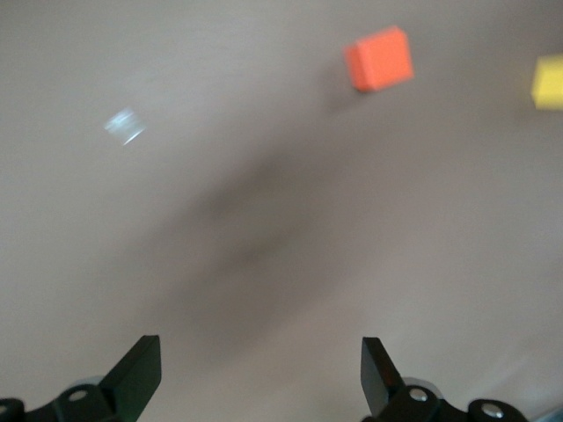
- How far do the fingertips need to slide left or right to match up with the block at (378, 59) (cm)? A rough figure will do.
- 11 cm right
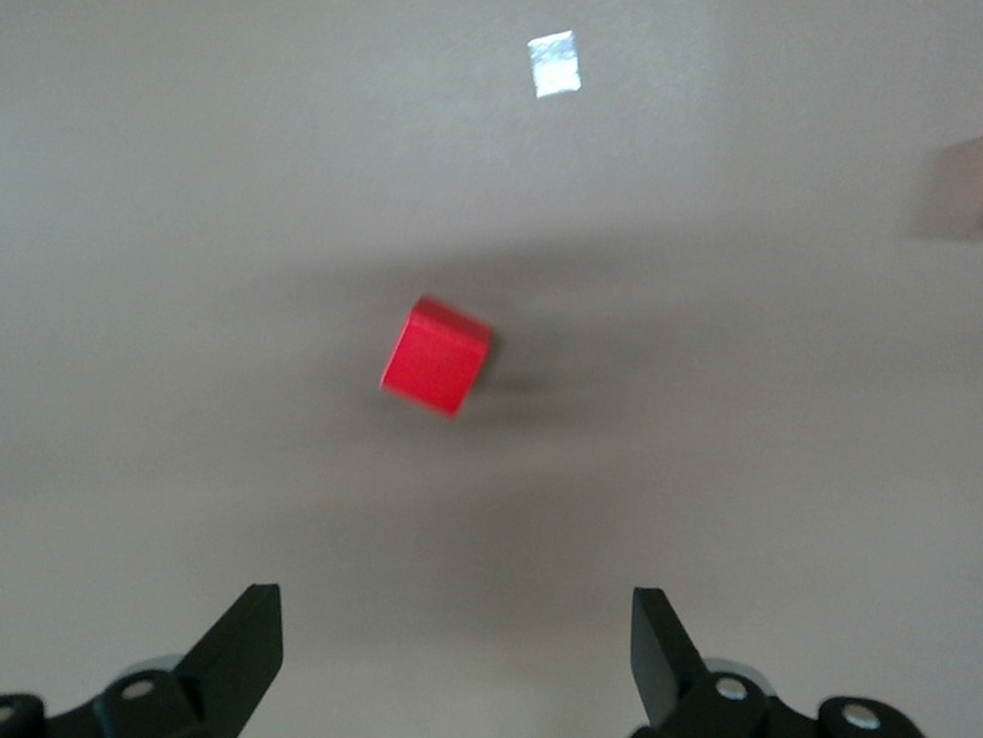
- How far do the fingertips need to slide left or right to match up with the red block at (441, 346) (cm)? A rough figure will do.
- 2 cm left
